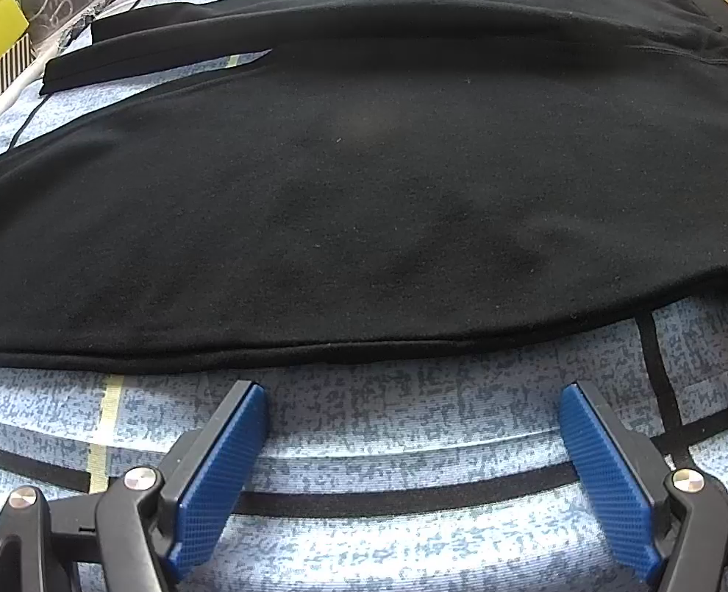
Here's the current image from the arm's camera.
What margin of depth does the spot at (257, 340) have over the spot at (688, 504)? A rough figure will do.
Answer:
7 centimeters
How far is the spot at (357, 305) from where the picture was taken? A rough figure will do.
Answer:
13 centimeters
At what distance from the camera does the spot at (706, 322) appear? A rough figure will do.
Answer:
12 centimeters
